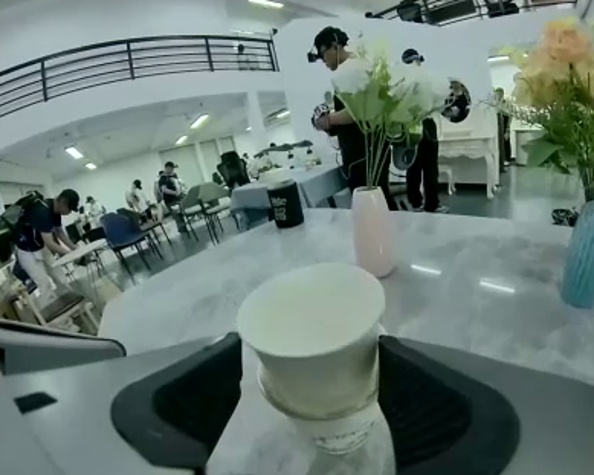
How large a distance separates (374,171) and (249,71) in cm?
487.1

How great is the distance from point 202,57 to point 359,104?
4.830 metres

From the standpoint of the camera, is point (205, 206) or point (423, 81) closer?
point (423, 81)

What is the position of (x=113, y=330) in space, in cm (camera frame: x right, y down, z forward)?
(-31.2, 16.1, 32.4)

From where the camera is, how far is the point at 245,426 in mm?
163

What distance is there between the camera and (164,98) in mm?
3187

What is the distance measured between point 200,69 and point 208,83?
344 millimetres

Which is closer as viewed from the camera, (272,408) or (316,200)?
(272,408)

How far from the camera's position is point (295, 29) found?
3.413 meters

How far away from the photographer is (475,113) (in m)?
2.246

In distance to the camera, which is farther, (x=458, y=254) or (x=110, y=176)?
(x=110, y=176)

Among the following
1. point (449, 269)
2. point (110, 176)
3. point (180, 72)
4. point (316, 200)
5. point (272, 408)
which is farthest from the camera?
point (110, 176)

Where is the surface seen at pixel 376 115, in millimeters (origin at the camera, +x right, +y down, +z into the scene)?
(95, -147, 247)

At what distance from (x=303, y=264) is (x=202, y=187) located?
9.747 feet

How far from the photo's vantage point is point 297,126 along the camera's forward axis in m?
4.326

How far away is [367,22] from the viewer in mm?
2608

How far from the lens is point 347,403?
0.093m

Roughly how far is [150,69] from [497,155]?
17.551 feet

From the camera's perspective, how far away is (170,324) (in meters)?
0.321

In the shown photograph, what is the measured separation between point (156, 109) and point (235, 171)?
6.251 ft

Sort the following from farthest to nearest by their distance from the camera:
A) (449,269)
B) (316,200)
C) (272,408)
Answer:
(316,200), (449,269), (272,408)

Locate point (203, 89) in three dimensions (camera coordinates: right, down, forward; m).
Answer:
(-1.672, -2.601, 3.495)

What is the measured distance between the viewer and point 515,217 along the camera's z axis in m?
1.730
